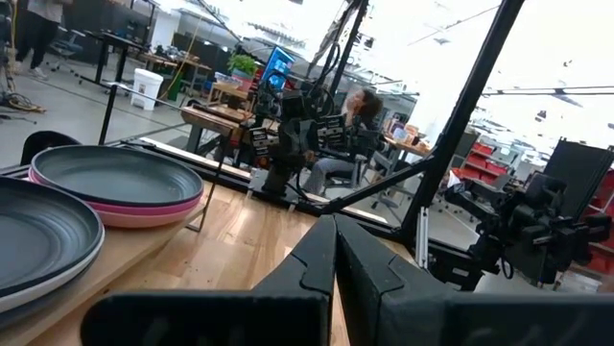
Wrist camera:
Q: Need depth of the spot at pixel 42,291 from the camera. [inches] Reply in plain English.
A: Seen from the camera, the spot at pixel 42,291 lies at a depth of 8.1 inches.
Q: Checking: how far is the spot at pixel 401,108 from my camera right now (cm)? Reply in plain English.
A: The spot at pixel 401,108 sits 499.8 centimetres from the camera.
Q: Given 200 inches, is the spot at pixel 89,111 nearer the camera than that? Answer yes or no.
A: Yes.
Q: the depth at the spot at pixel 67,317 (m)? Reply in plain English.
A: Looking through the camera, the spot at pixel 67,317 is about 0.284 metres away.
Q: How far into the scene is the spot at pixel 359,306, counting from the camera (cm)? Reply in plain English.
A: Seen from the camera, the spot at pixel 359,306 lies at a depth of 7.3 centimetres.
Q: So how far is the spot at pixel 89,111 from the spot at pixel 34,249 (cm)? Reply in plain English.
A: Measured point to point, the spot at pixel 89,111 and the spot at pixel 34,249 are 466.6 centimetres apart.
